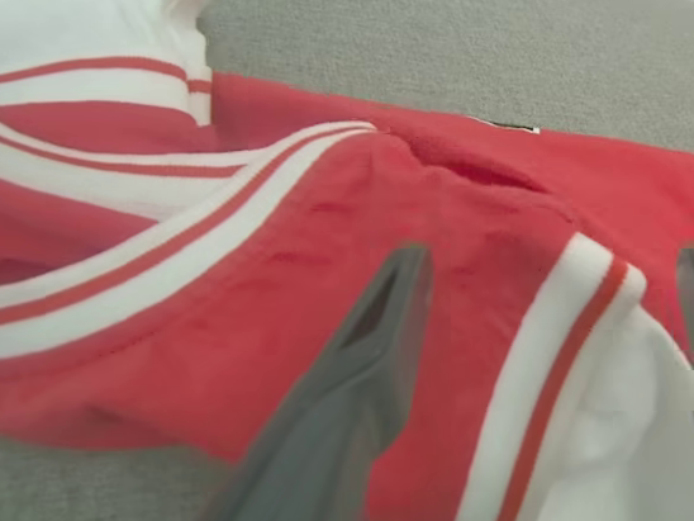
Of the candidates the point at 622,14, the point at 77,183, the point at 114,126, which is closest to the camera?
the point at 77,183

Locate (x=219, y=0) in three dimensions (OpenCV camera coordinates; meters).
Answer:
(-0.049, -0.103, 0.261)

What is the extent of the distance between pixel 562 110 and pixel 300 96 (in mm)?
144

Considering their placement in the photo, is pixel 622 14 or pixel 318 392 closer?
pixel 318 392

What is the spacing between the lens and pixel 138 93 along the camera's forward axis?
187 millimetres

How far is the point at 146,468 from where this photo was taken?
0.541ft

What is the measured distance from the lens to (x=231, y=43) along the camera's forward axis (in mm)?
246

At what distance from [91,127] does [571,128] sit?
0.196 metres

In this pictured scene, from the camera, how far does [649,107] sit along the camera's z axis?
0.312m

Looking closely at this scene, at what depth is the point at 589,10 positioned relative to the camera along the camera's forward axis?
0.363m

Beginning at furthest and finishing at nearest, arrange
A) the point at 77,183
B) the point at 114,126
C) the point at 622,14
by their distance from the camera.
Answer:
the point at 622,14 > the point at 114,126 > the point at 77,183

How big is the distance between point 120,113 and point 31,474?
0.301 ft

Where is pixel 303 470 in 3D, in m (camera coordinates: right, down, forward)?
(-0.004, 0.023, 0.071)

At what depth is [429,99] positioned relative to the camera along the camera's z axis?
0.851ft

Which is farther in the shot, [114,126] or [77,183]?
[114,126]

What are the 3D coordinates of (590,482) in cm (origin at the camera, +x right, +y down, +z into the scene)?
(5.5, 5.2, 13.2)

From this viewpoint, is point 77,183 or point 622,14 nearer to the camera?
point 77,183

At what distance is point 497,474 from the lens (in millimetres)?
122

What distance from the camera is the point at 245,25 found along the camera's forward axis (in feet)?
0.835

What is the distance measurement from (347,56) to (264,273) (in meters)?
0.149

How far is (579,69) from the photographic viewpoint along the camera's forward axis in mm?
313

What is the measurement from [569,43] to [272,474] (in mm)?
324

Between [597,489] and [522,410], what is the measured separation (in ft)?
0.111
